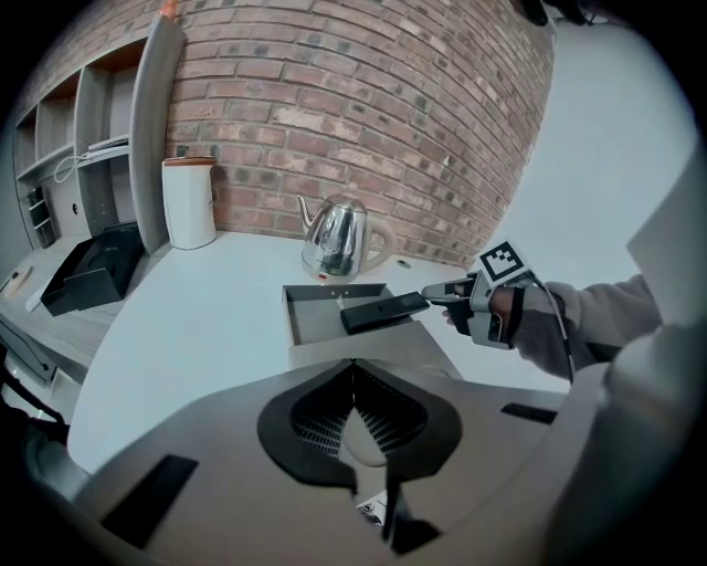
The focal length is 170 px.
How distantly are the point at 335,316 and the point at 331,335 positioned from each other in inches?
1.68

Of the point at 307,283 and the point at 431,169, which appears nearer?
the point at 307,283

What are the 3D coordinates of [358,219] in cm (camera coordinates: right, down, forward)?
(1.6, -12.4, 33.1)

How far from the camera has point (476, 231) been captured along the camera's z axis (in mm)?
682

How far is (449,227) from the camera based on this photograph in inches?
24.81

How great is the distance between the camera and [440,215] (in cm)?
58.3

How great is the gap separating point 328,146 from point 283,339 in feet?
1.53

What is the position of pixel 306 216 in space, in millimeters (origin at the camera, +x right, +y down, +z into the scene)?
(-103, -148, 367)

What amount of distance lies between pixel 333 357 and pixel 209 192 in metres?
0.46

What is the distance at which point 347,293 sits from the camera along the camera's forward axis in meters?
0.35

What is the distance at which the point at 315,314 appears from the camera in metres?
0.30

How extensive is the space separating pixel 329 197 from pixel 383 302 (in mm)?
249

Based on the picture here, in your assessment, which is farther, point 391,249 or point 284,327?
point 391,249

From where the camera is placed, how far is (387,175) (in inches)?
17.72

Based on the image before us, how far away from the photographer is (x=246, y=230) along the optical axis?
0.45m

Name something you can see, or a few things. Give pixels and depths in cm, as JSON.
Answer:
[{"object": "kettle", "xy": [336, 234], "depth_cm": 33.5}]

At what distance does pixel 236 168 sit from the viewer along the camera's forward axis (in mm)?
338

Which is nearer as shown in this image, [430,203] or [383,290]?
[383,290]
